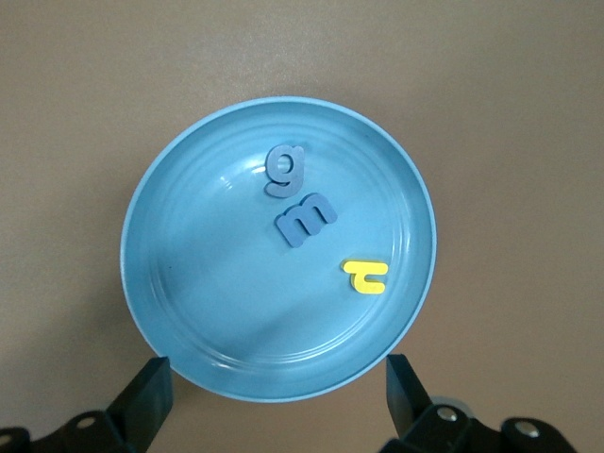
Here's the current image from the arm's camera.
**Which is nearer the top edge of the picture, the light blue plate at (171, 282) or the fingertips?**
The light blue plate at (171, 282).

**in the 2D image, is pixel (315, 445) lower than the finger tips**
Yes.

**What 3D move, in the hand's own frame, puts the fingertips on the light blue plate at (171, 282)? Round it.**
Left 7 centimetres, then up 2 centimetres, then forward 7 centimetres.

